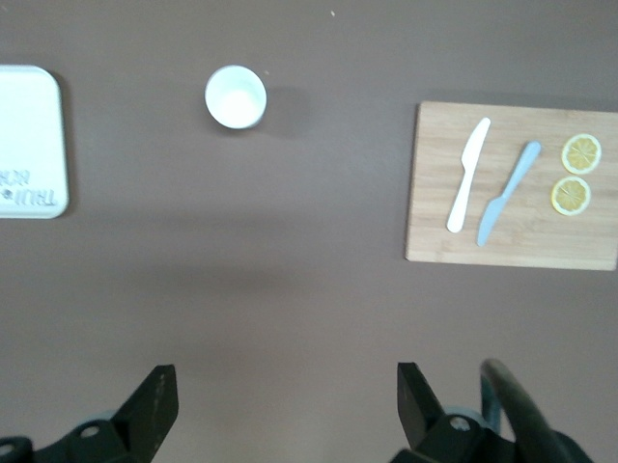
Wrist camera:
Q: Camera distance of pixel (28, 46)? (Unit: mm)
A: 542 mm
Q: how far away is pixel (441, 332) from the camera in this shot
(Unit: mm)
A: 602 mm
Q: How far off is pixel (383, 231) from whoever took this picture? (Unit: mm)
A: 580 mm
